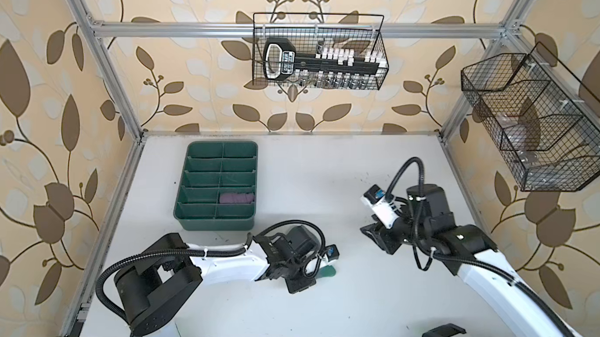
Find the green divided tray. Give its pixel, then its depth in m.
(217, 192), 0.982 m
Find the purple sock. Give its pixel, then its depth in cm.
(227, 197), 98.2 cm
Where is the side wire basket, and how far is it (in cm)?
(551, 134), 74.7 cm
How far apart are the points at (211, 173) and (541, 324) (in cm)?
83.8
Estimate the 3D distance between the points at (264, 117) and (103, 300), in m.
0.863
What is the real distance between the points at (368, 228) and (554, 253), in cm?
49.0
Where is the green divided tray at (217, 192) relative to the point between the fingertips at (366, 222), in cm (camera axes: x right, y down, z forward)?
-40.2, -6.1, 18.1
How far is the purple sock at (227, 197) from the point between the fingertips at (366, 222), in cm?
41.5
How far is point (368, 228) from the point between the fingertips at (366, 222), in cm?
8.3
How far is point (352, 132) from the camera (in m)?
1.252
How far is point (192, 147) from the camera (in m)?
1.081
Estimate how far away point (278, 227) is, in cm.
78.4
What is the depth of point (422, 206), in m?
0.606
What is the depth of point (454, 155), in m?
1.221
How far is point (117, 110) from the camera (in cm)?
113.5
